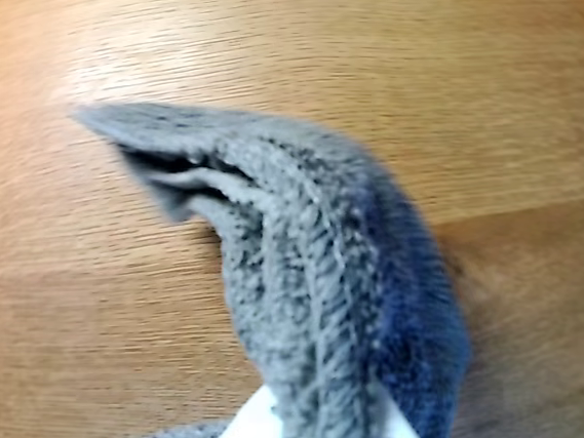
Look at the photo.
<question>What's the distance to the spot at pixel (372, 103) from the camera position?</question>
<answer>16.6 centimetres</answer>
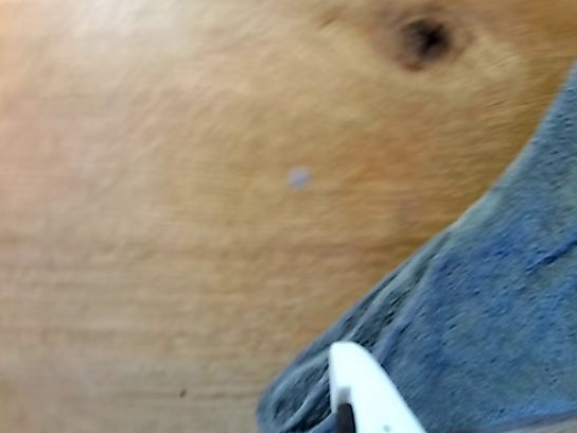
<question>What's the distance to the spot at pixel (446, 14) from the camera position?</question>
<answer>15.9 centimetres</answer>
